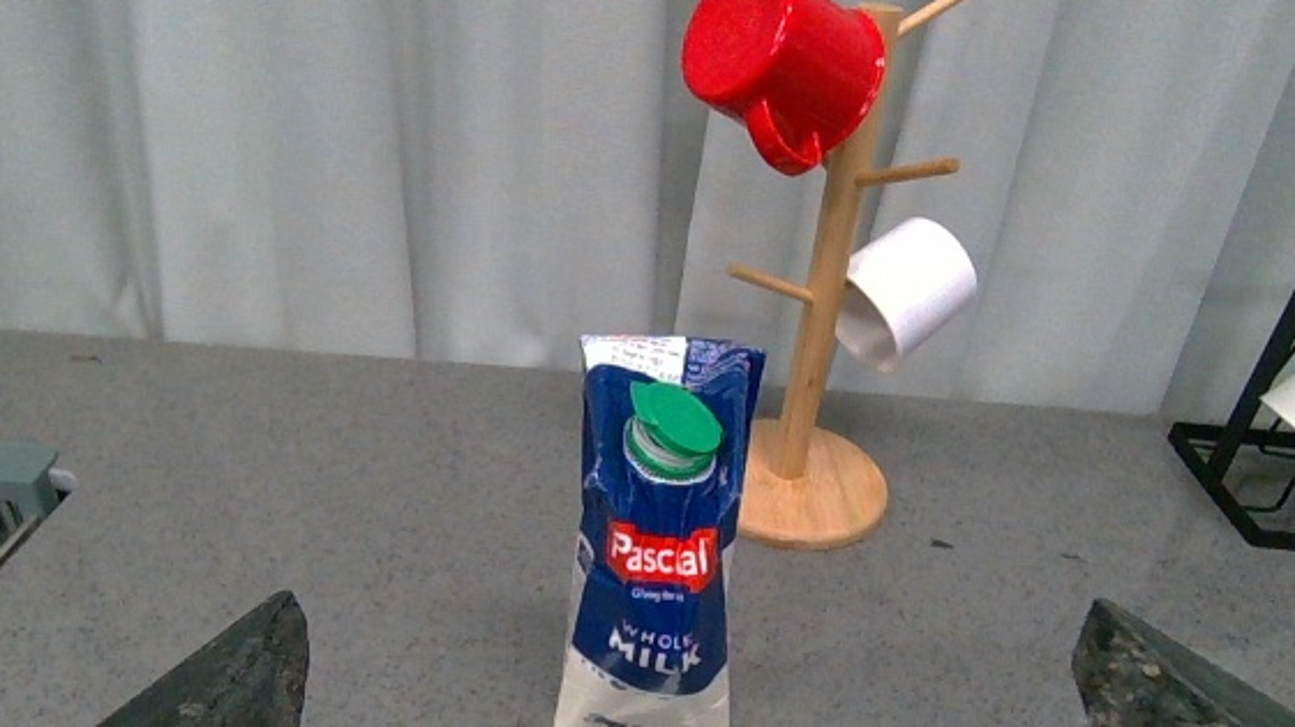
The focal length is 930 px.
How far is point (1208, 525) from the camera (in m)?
0.60
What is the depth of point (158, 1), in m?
0.60
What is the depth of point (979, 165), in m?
0.61
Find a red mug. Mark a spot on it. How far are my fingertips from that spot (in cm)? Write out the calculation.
Where the fingertips would meet: pixel (680, 654), depth ≈ 10.2 cm
Red mug: pixel (781, 56), depth ≈ 39.5 cm
Forward = object depth - fingertip depth = 39.5 - 10.2 = 29.3 cm
Right of the fingertips ≈ 6.9 cm
Down from the fingertips ≈ -19.5 cm
Distance = sqrt(forward^2 + right^2 + down^2) = sqrt(29.3^2 + 6.9^2 + (-19.5)^2) = 35.9 cm
